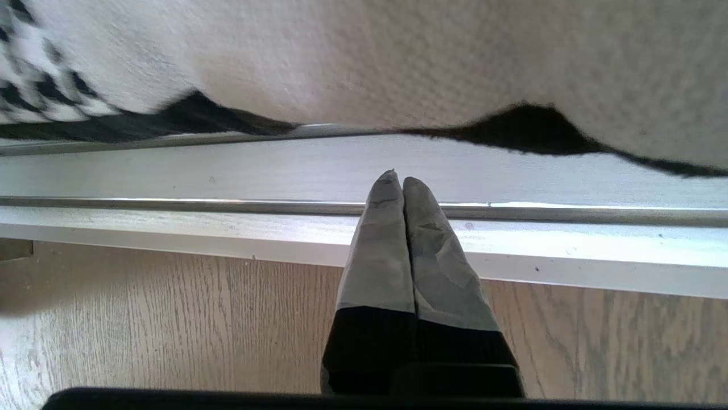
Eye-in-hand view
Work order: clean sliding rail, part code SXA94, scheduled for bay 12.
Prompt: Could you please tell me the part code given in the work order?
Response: The part code given in the work order is SXA94.

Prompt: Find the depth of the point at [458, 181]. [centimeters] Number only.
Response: 16.1

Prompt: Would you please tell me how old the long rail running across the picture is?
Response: I'm sorry, but I can't tell the rail's age from this photo.

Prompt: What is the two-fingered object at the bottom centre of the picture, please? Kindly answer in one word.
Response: Gripper

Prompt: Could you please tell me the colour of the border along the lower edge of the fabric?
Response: Black

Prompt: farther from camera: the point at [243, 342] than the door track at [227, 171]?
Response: yes

